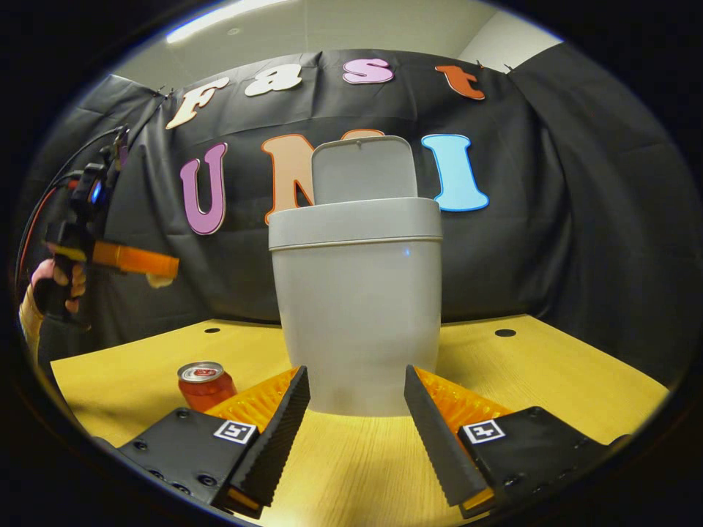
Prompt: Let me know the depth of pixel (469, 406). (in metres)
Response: 0.08 metres.

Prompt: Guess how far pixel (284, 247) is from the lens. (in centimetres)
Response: 24 centimetres.

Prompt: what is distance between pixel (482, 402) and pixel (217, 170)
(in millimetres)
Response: 747 millimetres.

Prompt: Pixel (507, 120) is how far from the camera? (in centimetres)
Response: 55 centimetres.

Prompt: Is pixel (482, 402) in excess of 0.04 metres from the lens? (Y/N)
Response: Y.

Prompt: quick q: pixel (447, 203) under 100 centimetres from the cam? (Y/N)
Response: Y.

